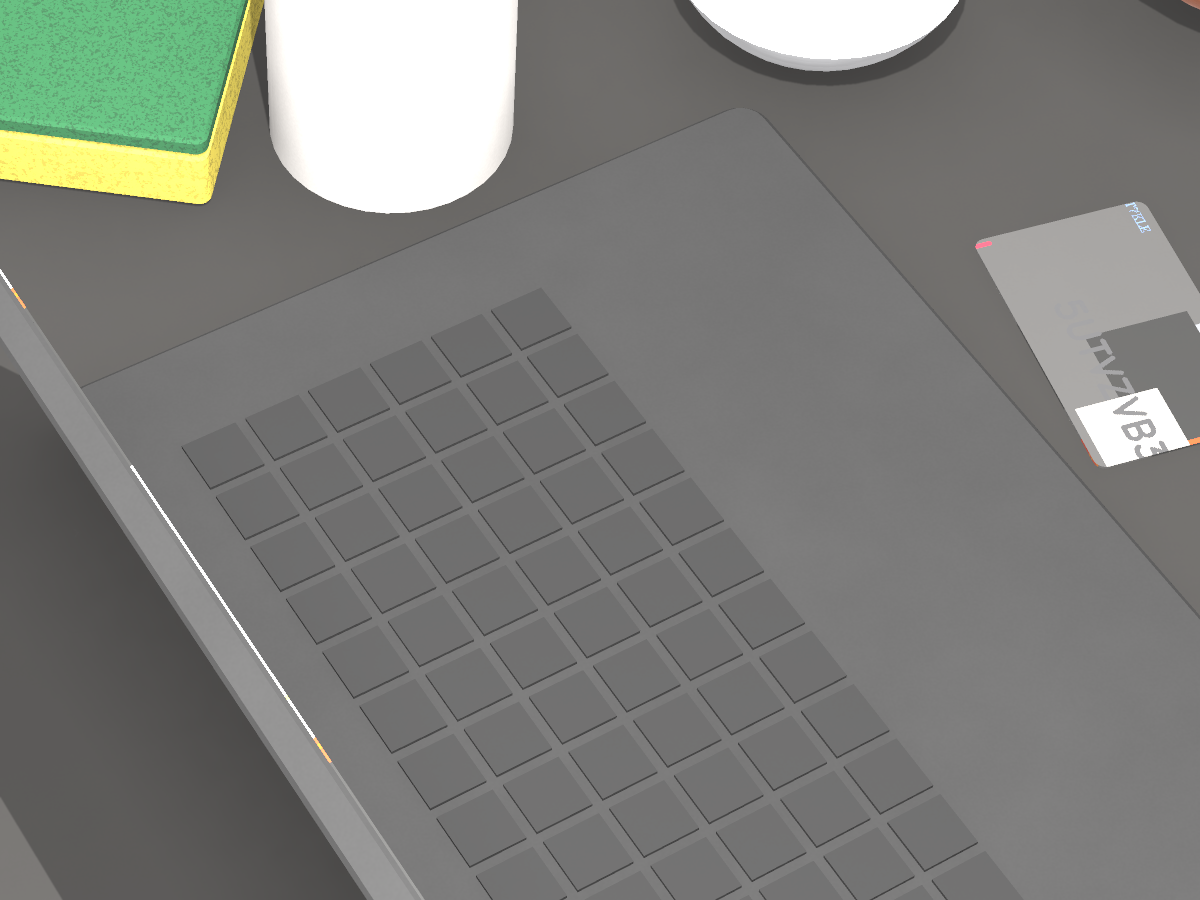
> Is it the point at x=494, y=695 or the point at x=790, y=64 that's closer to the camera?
the point at x=494, y=695
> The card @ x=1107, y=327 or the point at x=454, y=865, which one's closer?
the point at x=454, y=865
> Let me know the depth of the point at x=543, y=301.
0.957 m
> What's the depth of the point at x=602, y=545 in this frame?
0.907 m
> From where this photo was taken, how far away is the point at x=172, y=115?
0.974 m
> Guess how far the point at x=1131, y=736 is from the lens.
0.879 m
